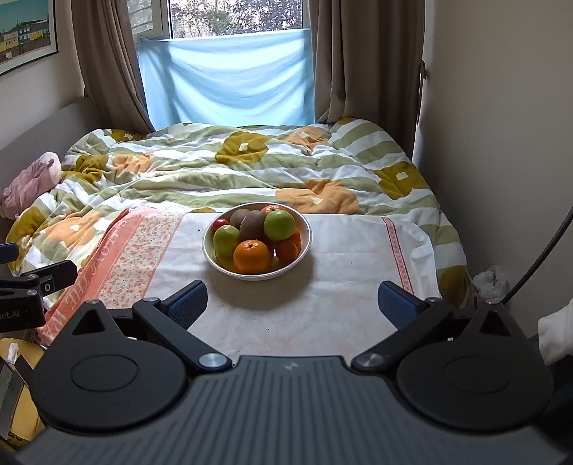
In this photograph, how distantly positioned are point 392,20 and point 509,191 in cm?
104.7

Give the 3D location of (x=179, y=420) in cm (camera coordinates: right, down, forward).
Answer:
(-2.0, 3.8, 3.6)

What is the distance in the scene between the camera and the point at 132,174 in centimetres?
109.3

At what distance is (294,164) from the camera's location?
104.2 centimetres

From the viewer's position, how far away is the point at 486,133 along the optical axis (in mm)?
771

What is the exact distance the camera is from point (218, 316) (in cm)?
39.0

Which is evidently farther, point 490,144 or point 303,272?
point 490,144

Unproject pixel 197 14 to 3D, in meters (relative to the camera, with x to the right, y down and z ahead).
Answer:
(-0.580, -1.300, 1.238)

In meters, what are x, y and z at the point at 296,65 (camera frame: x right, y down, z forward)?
(0.041, -0.946, 1.446)

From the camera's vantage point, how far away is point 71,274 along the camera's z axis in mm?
145

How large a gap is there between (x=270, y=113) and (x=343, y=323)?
1.522 metres

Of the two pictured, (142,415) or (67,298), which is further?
(67,298)

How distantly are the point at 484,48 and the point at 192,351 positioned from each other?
3.922 ft

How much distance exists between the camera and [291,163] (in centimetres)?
104.4

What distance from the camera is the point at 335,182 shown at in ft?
3.229

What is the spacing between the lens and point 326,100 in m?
1.370

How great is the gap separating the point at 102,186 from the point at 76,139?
22.29 inches

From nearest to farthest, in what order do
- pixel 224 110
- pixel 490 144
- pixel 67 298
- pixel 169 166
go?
pixel 67 298
pixel 490 144
pixel 169 166
pixel 224 110

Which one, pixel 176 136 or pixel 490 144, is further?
pixel 176 136

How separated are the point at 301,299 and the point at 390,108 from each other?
4.436 feet

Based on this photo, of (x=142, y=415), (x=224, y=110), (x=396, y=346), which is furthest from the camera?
(x=224, y=110)

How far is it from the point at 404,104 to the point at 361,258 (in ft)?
4.138

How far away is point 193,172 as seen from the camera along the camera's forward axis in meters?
1.049
